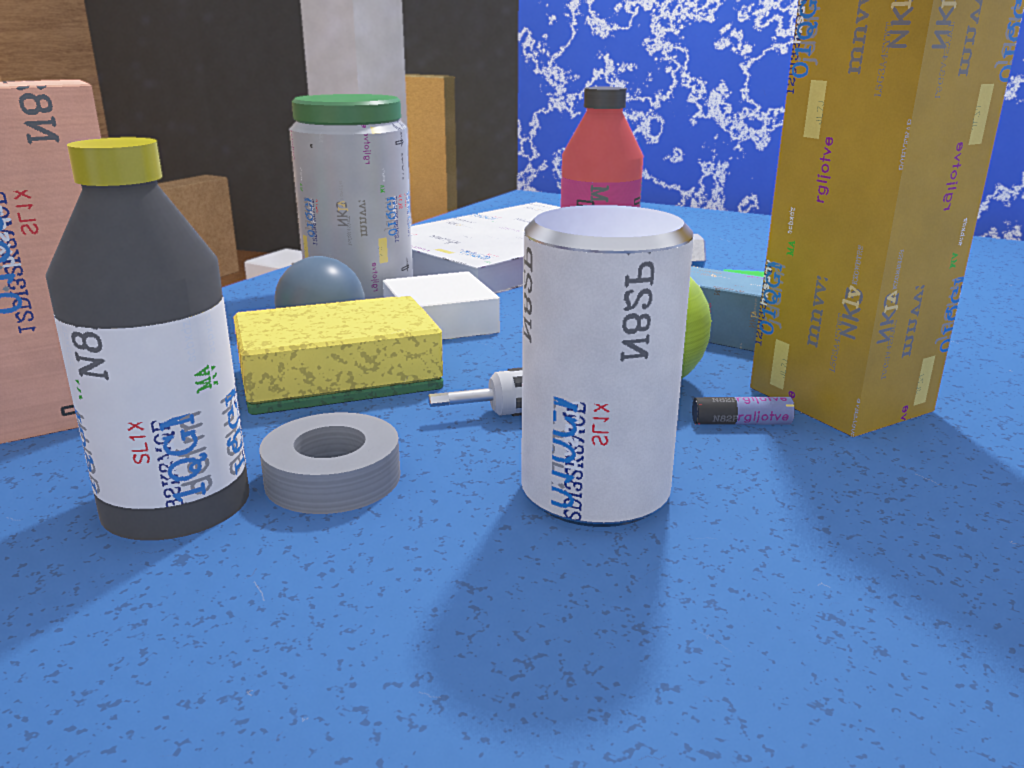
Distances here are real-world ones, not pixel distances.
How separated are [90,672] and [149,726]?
36mm

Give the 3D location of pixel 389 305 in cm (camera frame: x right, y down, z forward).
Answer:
(-7.4, -4.7, 50.4)

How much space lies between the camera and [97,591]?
0.308m

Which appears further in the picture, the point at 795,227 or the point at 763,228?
the point at 763,228

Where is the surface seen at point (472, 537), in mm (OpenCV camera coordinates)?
(-16, 62, 341)

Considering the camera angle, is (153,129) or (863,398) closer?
(863,398)

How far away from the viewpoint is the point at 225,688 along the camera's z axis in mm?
263

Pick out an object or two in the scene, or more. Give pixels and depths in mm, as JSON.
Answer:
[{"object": "jar", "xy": [353, 184], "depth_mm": 568}]

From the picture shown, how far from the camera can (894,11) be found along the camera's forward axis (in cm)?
36.1

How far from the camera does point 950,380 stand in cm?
49.5

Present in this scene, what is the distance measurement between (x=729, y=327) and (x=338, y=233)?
272 millimetres

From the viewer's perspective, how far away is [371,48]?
260.1cm

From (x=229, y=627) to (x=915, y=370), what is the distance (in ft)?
1.143

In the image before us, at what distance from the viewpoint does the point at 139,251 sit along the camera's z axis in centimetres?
30.2

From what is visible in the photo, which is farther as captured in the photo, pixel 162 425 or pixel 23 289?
pixel 23 289

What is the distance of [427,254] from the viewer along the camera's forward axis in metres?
0.668

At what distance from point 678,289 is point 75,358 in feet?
0.744

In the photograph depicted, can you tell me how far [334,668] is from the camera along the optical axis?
271 mm
